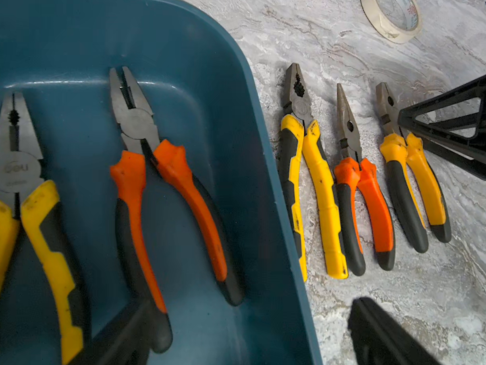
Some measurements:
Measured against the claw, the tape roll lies right.
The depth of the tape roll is fifteen inches.
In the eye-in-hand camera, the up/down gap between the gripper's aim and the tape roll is four inches up.
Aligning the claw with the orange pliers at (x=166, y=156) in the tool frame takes two inches left and one inch up.
